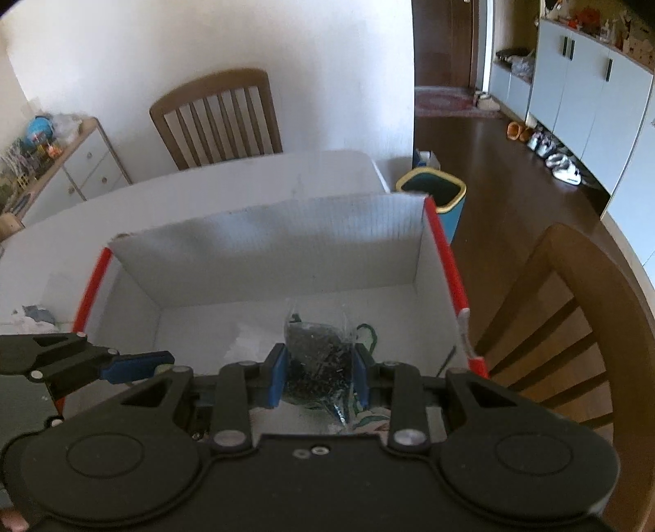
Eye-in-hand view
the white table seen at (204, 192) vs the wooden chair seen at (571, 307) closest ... The wooden chair.
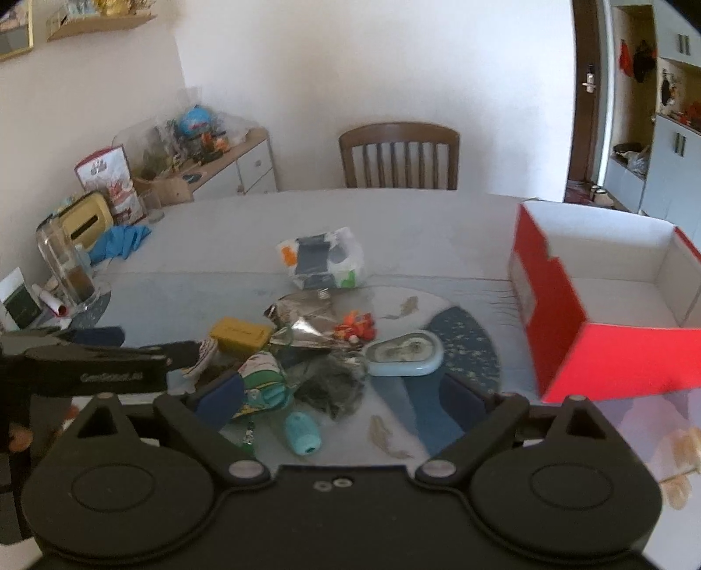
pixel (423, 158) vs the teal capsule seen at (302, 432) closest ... The teal capsule seen at (302, 432).
